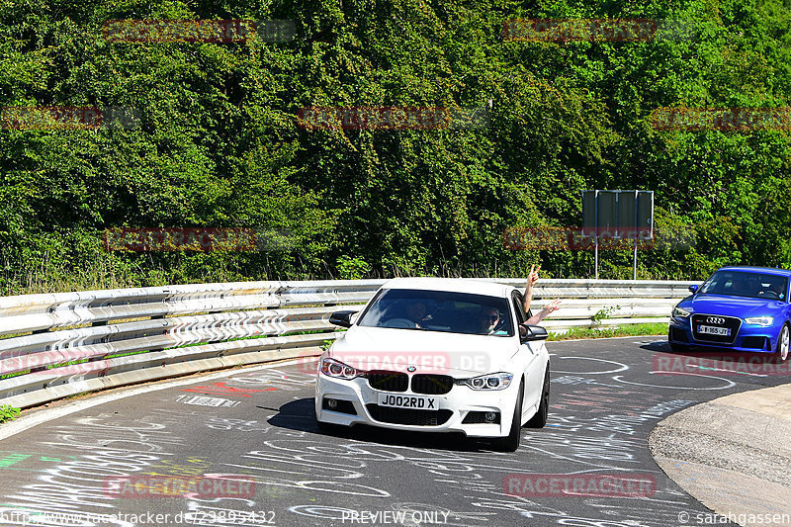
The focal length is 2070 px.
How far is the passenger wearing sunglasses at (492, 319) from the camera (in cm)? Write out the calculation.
Opposite edges: (493, 307), (493, 335)
Actual span: about 26.2 cm
Apparent span = 335 - 307 = 28 px
Distance from the camera = focal length * actual span / apparent span = 2070 * 26.2 / 28 = 1936.9 cm
